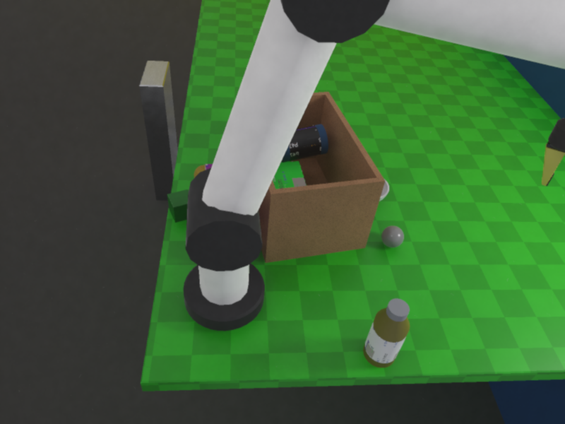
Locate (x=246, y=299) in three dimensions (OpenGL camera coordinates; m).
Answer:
(-0.059, -0.142, -0.750)

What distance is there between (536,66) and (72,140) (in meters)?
2.23

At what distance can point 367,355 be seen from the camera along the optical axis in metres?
0.72

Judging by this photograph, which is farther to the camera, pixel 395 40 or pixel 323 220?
pixel 395 40

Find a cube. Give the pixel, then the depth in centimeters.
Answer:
(179, 205), 88.6 centimeters

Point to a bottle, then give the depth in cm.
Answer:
(387, 334), 66.0 cm

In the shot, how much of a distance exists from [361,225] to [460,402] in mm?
1120

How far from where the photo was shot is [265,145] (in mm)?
532

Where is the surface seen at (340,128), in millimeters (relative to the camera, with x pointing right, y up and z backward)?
(115, 166, -923)

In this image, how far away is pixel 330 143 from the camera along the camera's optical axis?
984mm

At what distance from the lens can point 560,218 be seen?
39.73 inches

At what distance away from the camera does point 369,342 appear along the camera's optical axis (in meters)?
0.71

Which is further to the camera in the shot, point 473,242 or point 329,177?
point 329,177

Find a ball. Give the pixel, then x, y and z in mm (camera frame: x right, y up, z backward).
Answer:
(393, 236), at (210, -46, -878)

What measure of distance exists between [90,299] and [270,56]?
1.61 metres

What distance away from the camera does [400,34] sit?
167.9 centimetres

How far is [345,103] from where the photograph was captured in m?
1.29

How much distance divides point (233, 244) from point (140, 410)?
45.67 inches

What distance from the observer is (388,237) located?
88.1cm

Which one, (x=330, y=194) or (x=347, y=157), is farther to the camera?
(x=347, y=157)
